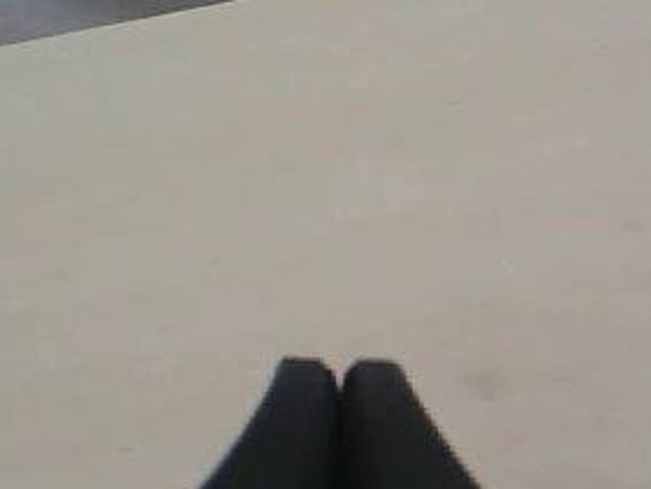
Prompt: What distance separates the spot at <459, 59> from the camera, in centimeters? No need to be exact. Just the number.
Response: 59

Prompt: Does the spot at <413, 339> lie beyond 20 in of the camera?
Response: no

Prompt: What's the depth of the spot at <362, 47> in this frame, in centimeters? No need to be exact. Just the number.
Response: 61

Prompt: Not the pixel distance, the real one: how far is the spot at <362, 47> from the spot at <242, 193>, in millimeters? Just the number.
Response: 141

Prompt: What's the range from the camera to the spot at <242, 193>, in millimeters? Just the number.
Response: 511

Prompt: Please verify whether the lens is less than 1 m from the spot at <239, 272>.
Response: yes

